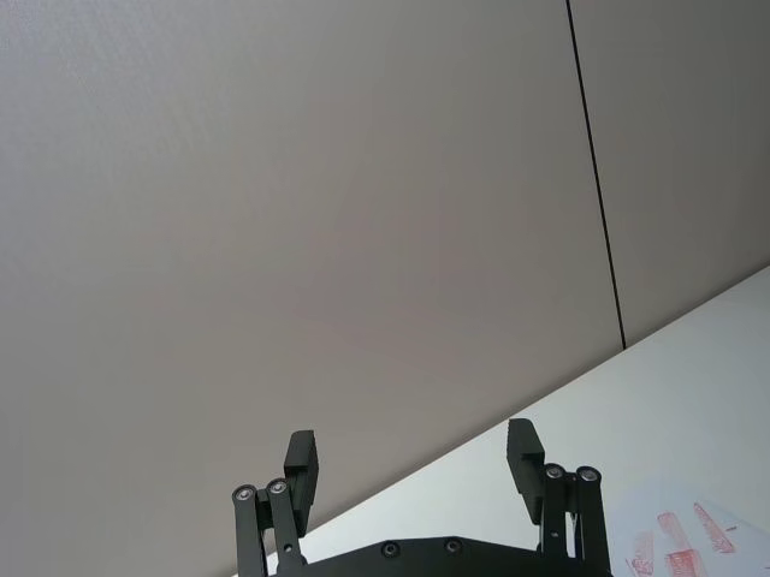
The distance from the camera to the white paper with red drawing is 313 millimetres.
